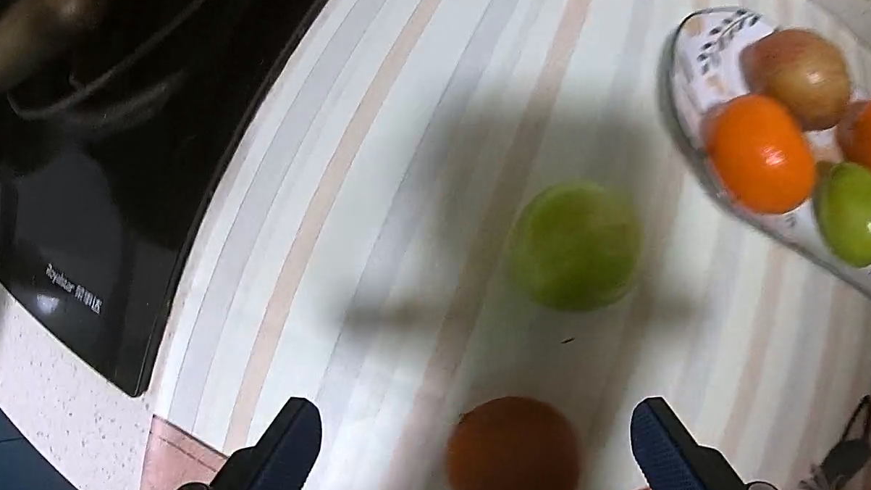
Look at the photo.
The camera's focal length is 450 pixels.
**Question:** is the green apple at (577, 240) thinner than 20 mm across
(Y/N)
**Answer:** N

**Question:** Is the cooktop at (106, 154) or is the brown fruit at (794, 66) the farther one from the camera?
**Answer:** The cooktop is more distant.

